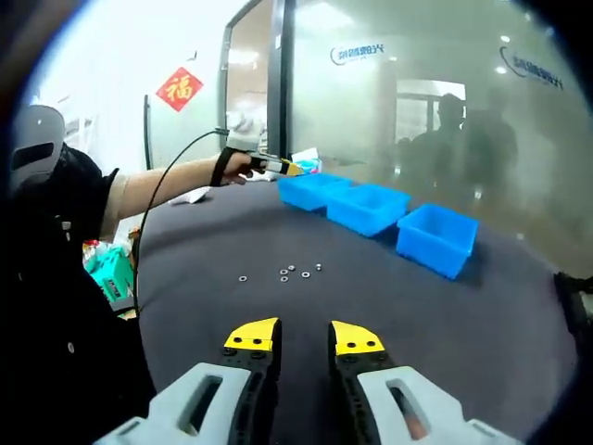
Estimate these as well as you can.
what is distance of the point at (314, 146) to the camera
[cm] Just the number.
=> 80.8
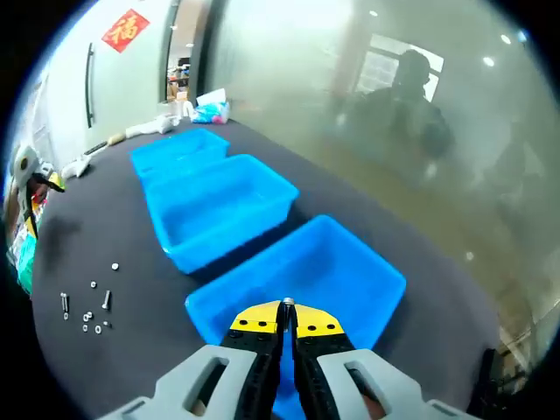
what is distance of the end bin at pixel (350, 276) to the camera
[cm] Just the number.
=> 19.0
